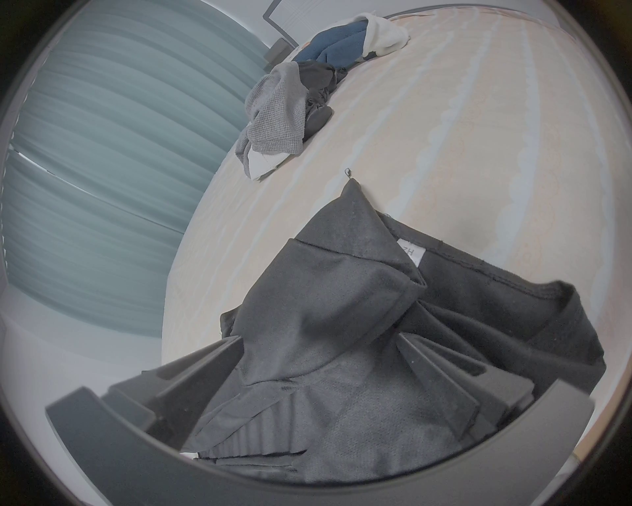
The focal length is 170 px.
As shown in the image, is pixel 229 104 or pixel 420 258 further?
pixel 229 104

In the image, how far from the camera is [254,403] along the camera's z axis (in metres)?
0.133

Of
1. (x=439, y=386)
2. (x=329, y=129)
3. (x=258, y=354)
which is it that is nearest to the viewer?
(x=439, y=386)

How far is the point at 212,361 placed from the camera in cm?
6.0

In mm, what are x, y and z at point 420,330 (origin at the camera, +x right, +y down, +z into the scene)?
(60, 45, 84)

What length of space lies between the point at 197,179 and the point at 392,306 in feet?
5.239

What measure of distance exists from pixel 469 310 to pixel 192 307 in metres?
0.517

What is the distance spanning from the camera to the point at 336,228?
0.417 feet

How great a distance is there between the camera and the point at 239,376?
0.527 feet

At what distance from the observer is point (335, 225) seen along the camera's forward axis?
127mm

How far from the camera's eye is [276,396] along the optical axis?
12.5cm

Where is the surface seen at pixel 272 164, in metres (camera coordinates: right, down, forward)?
(-0.073, -0.148, 0.263)

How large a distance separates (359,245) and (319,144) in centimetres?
18.7

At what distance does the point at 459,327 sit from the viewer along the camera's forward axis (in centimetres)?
7.1

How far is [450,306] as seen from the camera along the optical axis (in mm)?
78

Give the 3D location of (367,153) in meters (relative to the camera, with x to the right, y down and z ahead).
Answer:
(0.054, -0.104, 0.159)

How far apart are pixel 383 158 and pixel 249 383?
10.25 inches

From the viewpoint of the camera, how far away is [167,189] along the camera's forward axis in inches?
41.56

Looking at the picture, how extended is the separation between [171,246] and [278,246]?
1.706 metres

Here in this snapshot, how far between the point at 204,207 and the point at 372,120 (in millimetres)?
815

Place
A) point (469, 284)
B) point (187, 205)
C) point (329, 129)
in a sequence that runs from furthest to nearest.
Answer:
1. point (187, 205)
2. point (329, 129)
3. point (469, 284)

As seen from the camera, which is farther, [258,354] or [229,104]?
[229,104]

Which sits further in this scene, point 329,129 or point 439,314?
point 329,129
